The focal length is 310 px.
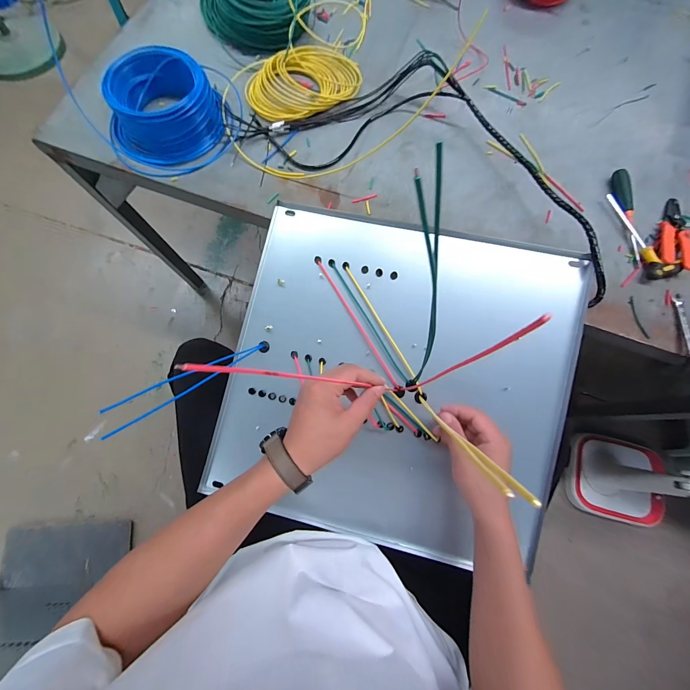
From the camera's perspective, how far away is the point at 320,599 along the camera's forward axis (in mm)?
378

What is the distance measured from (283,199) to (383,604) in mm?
631

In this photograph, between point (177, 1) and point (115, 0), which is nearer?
point (177, 1)

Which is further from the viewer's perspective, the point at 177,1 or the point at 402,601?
the point at 177,1

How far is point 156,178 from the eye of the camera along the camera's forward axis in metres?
0.58

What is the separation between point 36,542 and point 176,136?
46.01 inches

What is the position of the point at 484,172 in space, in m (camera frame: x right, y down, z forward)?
(0.260, -0.320, 0.577)

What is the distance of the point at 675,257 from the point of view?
0.51m

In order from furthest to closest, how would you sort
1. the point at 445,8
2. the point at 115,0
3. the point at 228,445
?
the point at 115,0, the point at 445,8, the point at 228,445

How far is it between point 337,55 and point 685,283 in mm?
780

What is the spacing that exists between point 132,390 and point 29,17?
200.2 centimetres

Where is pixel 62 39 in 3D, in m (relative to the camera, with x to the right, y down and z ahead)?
(-1.390, -1.503, 1.531)

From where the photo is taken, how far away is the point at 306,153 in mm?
596

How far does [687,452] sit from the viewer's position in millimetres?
988

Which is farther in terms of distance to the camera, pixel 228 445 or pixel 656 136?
pixel 656 136

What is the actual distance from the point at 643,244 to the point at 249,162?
71.1cm

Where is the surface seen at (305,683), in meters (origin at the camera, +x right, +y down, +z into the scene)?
(-0.035, 0.302, 0.277)

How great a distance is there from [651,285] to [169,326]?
1.31m

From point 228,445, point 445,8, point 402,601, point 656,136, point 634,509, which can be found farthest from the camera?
point 634,509

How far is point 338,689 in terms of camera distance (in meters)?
0.28

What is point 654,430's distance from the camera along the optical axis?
42.24 inches

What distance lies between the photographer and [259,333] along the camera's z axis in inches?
21.20

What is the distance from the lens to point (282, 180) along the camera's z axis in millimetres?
574
